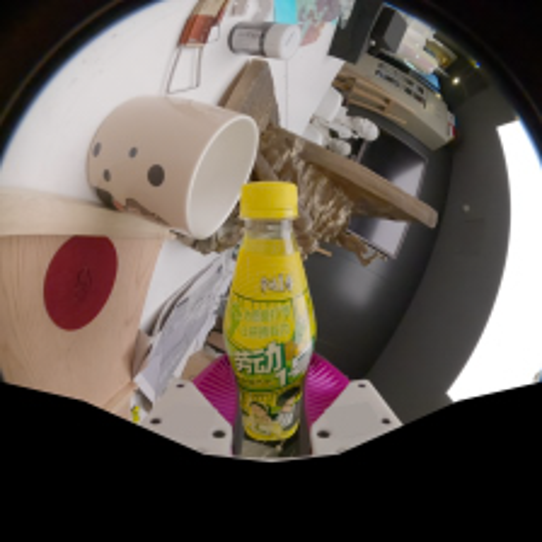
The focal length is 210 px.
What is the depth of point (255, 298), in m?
0.103
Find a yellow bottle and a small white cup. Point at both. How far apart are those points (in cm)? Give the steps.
Yellow bottle: at (269, 325), depth ~ 10.3 cm
Small white cup: at (182, 165), depth ~ 7.8 cm
Gap in the image plane ~ 8.2 cm
Depth gap = 10.3 - 7.8 = 2.5 cm
Total distance = sqrt(gap in the image plane**2 + depth gap**2) = sqrt(8.2**2 + 2.5**2) = 8.6 cm
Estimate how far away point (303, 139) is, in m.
0.301
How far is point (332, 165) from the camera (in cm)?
31.3
